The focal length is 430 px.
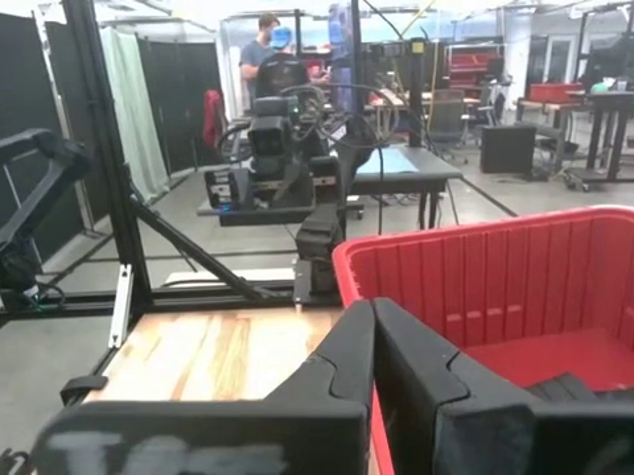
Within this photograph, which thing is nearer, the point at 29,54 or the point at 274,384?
the point at 274,384

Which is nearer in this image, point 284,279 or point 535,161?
point 284,279

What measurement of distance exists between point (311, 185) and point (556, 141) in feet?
15.706

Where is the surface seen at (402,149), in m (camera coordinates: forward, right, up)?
(1.592, 0.319, 0.327)

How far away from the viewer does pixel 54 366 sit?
2.024 meters

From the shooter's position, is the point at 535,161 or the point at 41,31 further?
the point at 535,161

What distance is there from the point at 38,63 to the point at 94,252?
135.4cm

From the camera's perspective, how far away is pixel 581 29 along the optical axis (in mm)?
4228

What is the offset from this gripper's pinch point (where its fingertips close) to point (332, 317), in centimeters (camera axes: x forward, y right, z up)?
(69.4, 1.5, -13.0)

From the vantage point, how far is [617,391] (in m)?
0.503

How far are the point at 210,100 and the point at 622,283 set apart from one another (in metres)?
4.262

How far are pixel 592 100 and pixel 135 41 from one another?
4195mm

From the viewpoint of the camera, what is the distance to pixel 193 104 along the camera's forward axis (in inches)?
176.85

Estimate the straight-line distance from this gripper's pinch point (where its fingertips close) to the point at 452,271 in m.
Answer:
0.541

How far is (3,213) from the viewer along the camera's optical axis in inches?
105.84

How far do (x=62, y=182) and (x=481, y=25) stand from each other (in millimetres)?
4751

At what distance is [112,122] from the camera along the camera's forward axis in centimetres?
72.8

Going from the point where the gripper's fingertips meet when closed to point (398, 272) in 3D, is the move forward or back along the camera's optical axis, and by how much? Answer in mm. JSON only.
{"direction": "forward", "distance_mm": 503}

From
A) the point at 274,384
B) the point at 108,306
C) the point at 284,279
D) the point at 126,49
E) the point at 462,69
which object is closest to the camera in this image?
the point at 274,384

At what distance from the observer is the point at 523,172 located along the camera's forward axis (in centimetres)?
472.9

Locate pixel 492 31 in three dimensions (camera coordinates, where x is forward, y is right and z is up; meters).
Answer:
(4.470, 1.860, 2.195)

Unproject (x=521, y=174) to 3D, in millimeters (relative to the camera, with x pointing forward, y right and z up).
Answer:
(4658, 2261, 694)

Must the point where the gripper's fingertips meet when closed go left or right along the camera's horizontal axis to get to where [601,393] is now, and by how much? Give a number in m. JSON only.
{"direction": "right", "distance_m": 0.324}

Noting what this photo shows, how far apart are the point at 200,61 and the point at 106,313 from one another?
406.8 cm

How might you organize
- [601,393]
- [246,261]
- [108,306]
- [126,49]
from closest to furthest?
[601,393], [108,306], [246,261], [126,49]

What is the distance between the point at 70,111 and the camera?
3.286 metres

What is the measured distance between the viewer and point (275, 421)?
0.035 m
